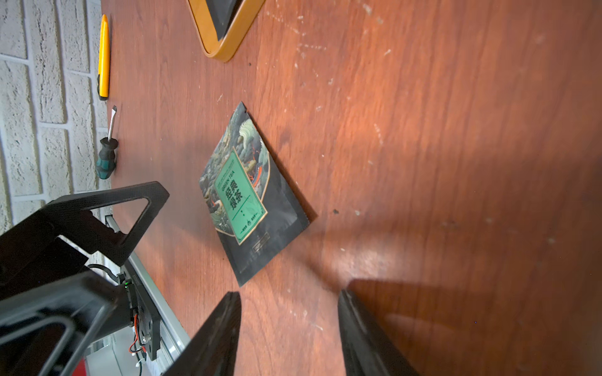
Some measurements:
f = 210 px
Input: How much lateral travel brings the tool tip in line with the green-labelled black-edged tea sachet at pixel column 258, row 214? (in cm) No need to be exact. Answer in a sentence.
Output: For the fingers to line up with the green-labelled black-edged tea sachet at pixel column 258, row 214, the hand should shift 2 cm left.
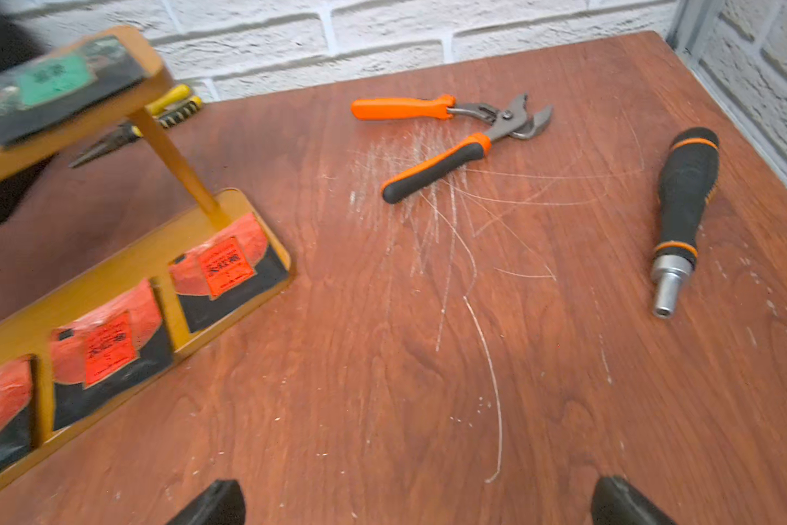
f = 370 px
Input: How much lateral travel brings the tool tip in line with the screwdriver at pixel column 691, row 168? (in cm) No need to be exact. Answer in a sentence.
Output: For the fingers to line up with the screwdriver at pixel column 691, row 168, the hand should shift 20 cm right.
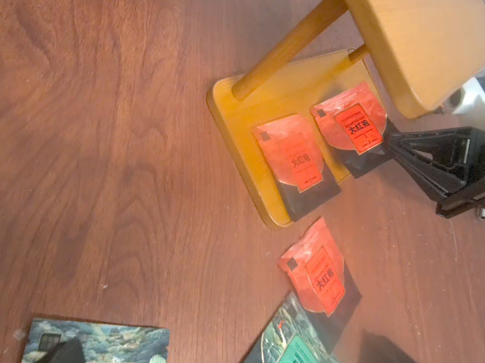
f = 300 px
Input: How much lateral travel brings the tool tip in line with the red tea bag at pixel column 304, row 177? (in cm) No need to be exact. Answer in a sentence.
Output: For the fingers to line up with the red tea bag at pixel column 304, row 177, the hand should shift 8 cm right.
